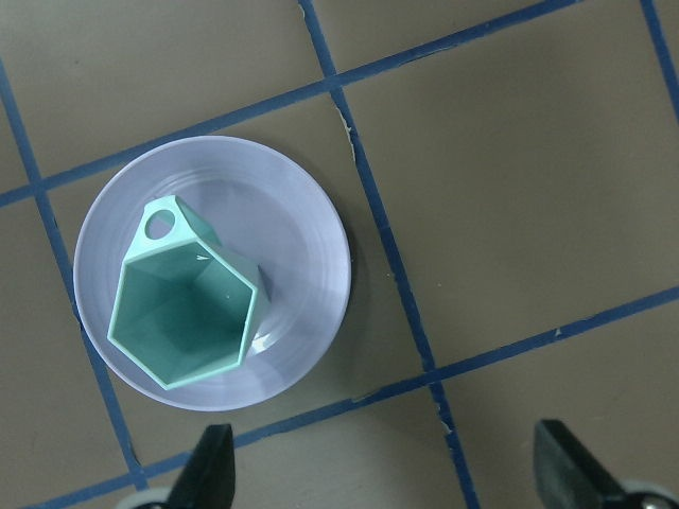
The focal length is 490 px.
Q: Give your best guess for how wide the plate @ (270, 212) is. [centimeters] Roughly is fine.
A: 20 centimeters
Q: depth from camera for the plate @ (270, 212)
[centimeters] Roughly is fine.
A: 37 centimeters
